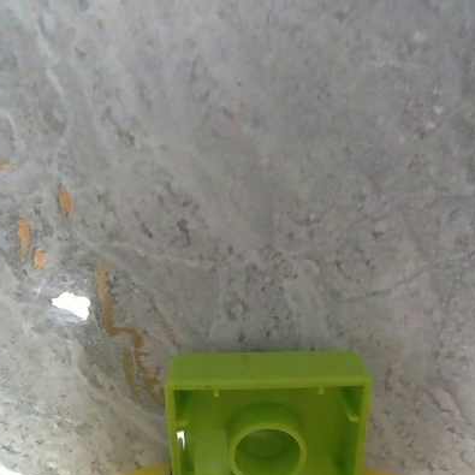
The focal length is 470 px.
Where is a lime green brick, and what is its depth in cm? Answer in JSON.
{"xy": [269, 426], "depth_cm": 7.5}
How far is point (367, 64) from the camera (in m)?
0.068
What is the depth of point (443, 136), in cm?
7.2
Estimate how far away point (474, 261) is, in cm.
8.0
